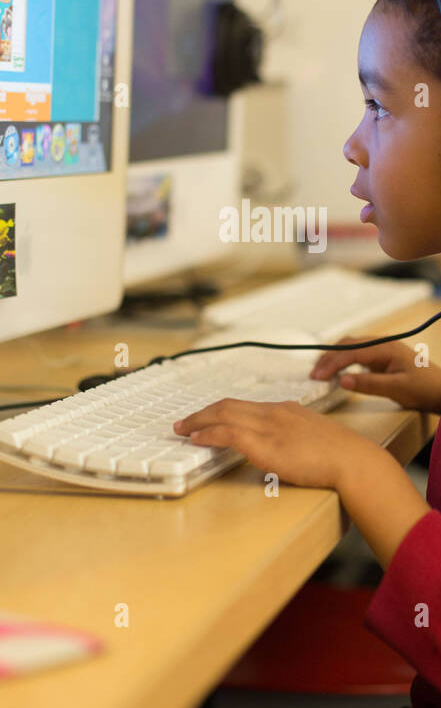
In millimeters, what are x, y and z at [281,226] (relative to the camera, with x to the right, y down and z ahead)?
(100, -209, 1831)

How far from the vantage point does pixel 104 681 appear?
0.46 meters

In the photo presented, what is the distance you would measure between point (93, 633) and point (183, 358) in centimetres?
51

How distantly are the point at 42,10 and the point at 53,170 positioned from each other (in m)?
0.13

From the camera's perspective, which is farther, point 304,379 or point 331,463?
point 304,379

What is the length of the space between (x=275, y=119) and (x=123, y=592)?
4.72ft

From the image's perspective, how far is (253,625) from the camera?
0.56 meters

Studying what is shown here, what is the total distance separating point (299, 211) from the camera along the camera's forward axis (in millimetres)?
1869

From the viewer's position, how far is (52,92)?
0.95 metres

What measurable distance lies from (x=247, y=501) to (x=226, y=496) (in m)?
0.02

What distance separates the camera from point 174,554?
59 centimetres

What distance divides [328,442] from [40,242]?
360 millimetres

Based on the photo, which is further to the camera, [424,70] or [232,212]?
[232,212]

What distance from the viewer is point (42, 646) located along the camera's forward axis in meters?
0.49

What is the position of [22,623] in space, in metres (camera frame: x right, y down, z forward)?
(-0.09, 0.12, 0.52)

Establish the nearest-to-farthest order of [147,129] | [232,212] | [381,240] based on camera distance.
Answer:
[381,240] < [147,129] < [232,212]

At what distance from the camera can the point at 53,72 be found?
0.95 meters

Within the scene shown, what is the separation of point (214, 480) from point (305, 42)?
50.6 inches

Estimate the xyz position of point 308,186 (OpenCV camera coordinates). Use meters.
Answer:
(0.15, -0.28, 1.89)

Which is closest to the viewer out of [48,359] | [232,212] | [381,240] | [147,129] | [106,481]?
[106,481]

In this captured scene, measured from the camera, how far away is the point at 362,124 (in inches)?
32.6

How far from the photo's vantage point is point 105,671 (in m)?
0.46

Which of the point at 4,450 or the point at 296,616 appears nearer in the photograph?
the point at 4,450
